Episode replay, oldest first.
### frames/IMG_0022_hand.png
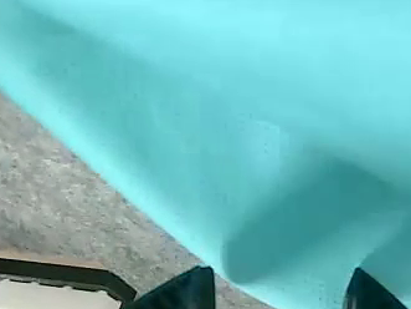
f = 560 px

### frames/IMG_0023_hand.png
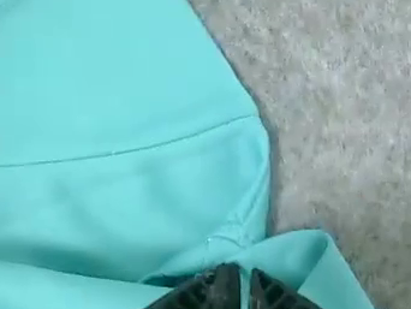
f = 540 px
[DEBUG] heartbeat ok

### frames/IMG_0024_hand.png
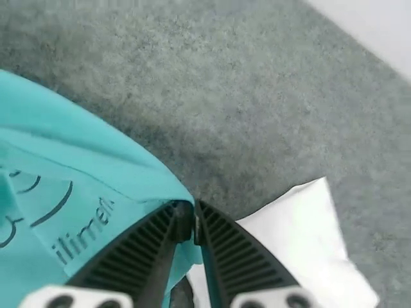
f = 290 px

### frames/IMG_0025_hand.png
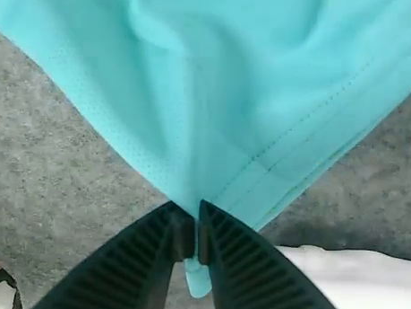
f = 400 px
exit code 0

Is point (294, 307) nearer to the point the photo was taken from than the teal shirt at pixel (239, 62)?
Yep

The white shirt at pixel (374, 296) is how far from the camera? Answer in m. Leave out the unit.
0.186

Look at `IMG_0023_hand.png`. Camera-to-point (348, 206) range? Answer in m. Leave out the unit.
0.208

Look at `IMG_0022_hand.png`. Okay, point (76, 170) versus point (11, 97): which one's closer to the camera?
point (11, 97)

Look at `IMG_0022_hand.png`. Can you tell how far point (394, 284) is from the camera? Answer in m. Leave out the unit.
0.129

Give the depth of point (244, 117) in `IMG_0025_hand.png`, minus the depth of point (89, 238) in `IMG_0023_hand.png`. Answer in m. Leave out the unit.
-0.035

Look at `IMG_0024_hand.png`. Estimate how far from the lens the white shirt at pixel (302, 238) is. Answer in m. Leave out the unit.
0.292

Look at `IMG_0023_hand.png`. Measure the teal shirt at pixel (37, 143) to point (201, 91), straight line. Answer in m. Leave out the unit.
0.060

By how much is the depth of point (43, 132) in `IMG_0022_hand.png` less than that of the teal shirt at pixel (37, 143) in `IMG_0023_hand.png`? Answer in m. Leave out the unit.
0.039

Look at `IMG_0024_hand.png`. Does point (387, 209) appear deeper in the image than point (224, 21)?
Yep

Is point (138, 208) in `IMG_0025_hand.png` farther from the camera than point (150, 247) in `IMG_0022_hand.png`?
Yep

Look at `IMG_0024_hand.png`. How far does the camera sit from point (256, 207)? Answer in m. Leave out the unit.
0.310

